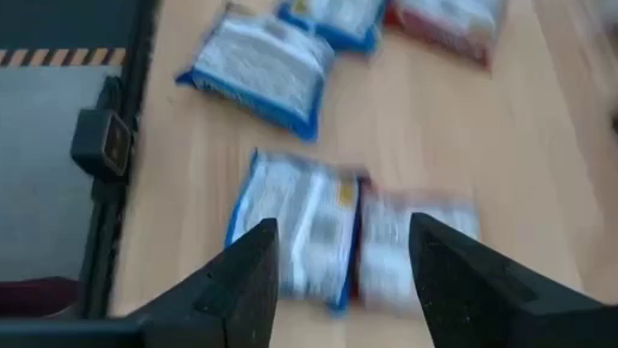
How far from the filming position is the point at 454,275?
7.9 centimetres

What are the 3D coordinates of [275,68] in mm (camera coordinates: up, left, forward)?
(102, 32, 374)

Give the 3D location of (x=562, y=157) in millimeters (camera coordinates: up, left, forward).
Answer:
(19, -283, 431)

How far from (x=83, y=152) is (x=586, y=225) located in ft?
1.57

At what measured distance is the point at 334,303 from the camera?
0.951 ft

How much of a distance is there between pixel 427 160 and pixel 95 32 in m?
1.37

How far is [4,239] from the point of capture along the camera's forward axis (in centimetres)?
105.8

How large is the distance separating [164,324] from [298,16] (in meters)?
0.43

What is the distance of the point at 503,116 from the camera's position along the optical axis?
441 millimetres

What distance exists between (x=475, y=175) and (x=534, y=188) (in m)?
0.07

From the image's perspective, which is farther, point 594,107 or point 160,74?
point 594,107

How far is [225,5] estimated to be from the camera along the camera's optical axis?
0.44 metres

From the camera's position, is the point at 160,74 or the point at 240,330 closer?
the point at 240,330

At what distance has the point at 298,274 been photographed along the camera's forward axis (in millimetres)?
288

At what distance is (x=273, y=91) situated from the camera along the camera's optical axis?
1.201ft

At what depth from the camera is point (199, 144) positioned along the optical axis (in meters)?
0.37

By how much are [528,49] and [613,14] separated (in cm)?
10.5

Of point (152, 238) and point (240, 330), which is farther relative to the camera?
point (152, 238)

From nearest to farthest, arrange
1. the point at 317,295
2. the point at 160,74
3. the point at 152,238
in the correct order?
the point at 317,295 → the point at 152,238 → the point at 160,74

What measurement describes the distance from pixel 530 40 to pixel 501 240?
0.28 m

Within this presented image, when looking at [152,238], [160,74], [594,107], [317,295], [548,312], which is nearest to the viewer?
[548,312]

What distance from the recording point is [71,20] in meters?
1.35

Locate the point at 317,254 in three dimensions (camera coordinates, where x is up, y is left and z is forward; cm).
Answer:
(-6.1, -0.6, 29.6)
